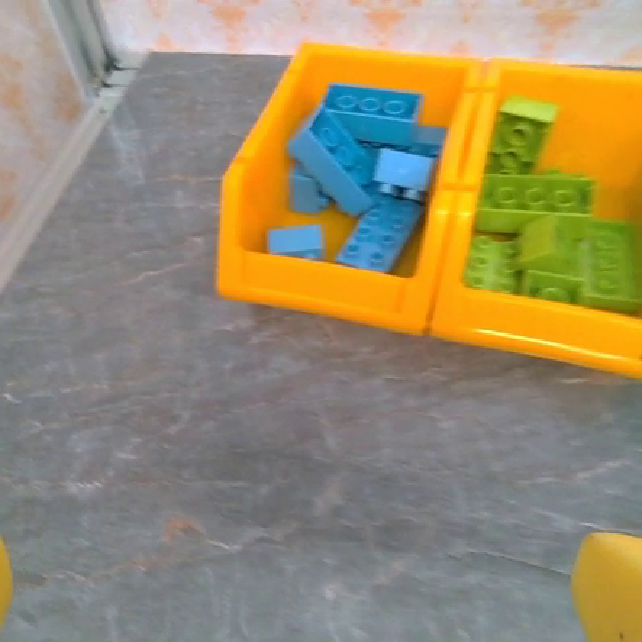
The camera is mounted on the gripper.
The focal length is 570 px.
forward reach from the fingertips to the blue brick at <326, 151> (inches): 11.6
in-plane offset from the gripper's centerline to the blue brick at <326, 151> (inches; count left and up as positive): -0.8, 1.2
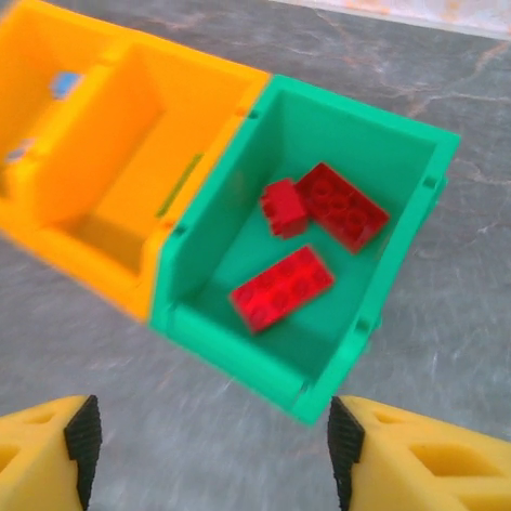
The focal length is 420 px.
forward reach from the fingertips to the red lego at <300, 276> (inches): 7.1
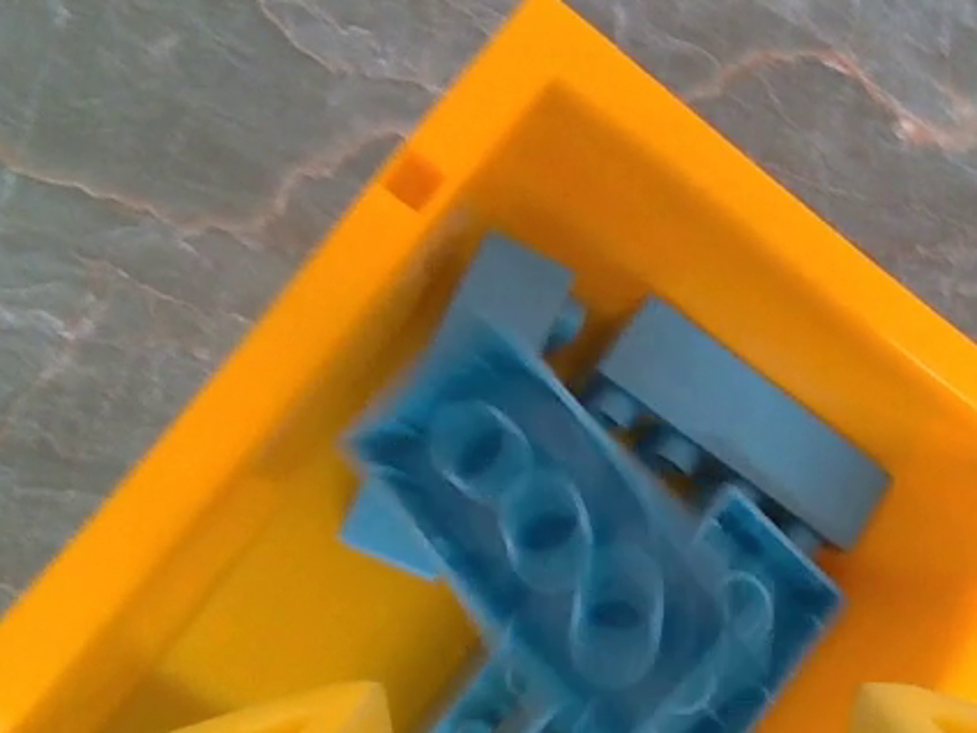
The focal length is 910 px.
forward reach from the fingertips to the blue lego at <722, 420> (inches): 3.4
